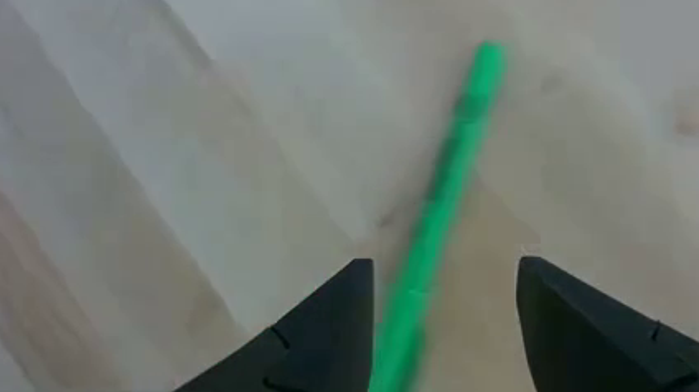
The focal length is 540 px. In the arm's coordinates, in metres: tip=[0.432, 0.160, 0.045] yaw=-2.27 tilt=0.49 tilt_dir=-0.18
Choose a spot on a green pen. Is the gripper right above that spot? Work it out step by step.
Green pen: at (429, 259)
Where the gripper would land: (490, 272)
Offset right in the picture ~ -0.017 m
Offset up in the picture ~ 0.004 m
Picture right, in the arm's axes = (cos(yaw), sin(yaw)) = (cos(-2.27), sin(-2.27)) = (-0.644, -0.765)
Picture up, in the arm's axes = (-sin(yaw), cos(yaw)) = (0.765, -0.644)
Move = offset right * picture right + offset up * picture up = -0.017 * (-0.644, -0.765) + 0.004 * (0.765, -0.644) = (0.014, 0.010) m
New position = tip + move = (0.432, 0.160) + (0.014, 0.010) = (0.446, 0.170) m
Length of the move = sqrt(0.014**2 + 0.010**2) = 0.017 m
Lined up (within 0.02 m)? 0.017 < 0.02, so yes
